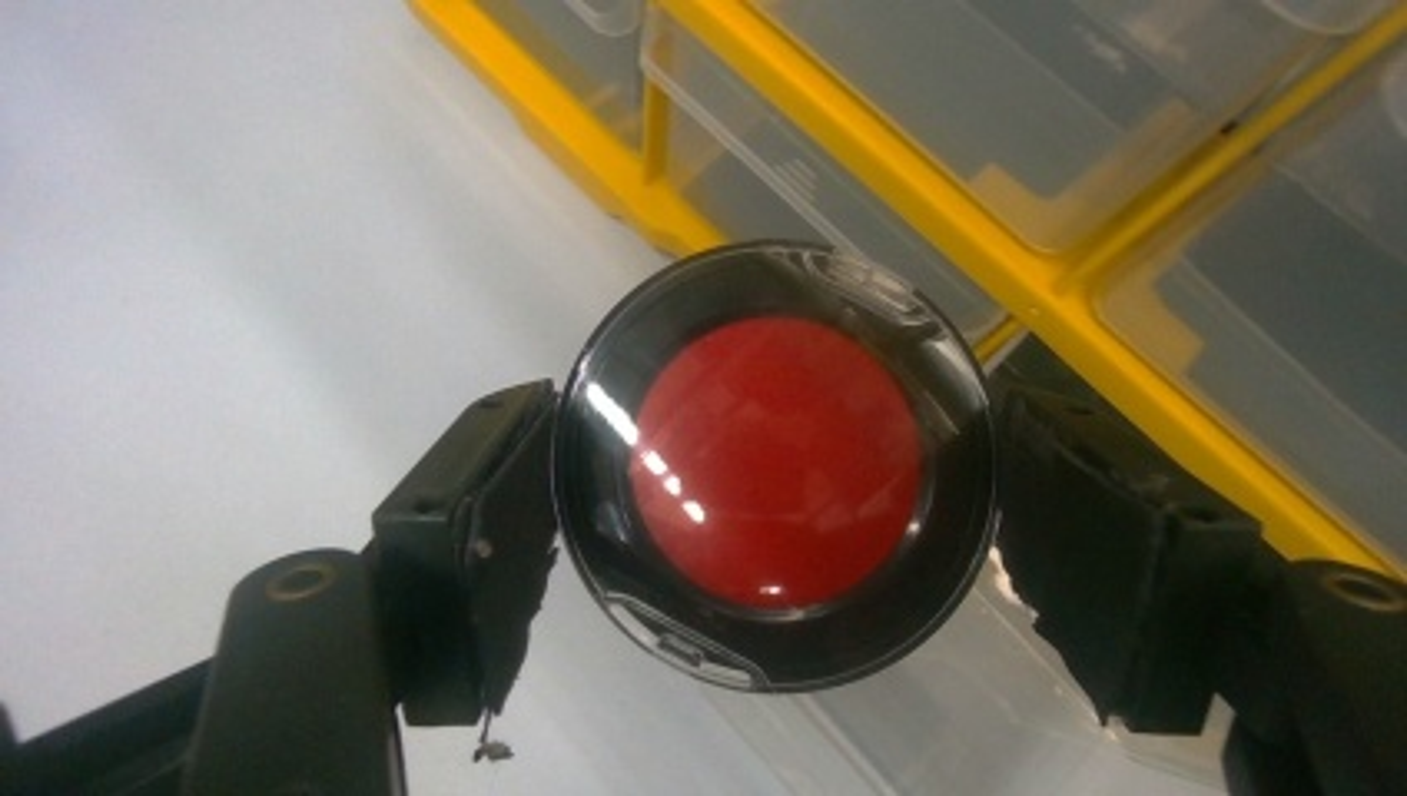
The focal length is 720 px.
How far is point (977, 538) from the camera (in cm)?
8.3
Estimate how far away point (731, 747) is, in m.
0.228
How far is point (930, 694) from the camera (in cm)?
23.8
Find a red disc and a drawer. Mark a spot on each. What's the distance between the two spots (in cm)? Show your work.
Red disc: at (778, 449), depth ~ 8.3 cm
Drawer: at (748, 203), depth ~ 22.7 cm
Offset in the image plane ~ 6.7 cm
Depth offset = 22.7 - 8.3 = 14.4 cm
Distance = sqrt(offset in the image plane**2 + depth offset**2) = sqrt(6.7**2 + 14.4**2) = 15.9 cm
